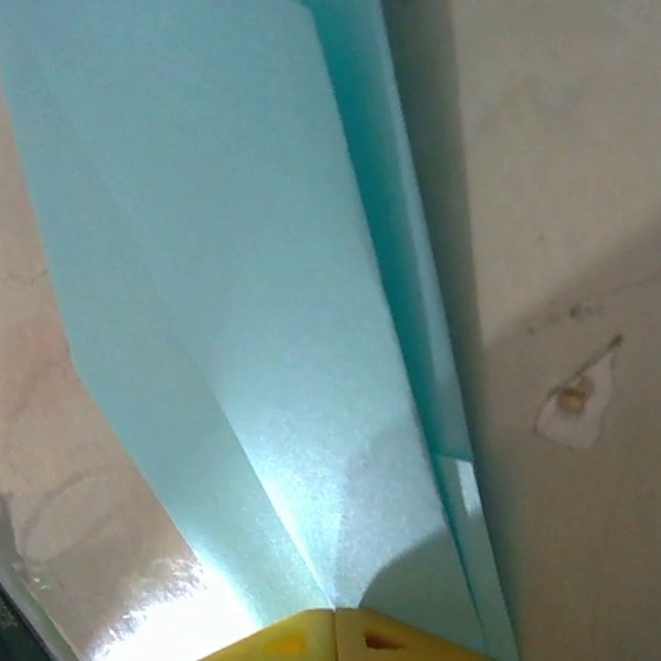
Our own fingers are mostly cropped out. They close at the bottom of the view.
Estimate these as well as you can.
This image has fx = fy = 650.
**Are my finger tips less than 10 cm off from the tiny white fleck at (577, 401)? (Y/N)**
Y

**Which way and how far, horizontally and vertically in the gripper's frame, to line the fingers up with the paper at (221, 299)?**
left: 1.6 cm; up: 4.6 cm

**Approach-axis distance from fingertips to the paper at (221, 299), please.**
1.6 cm

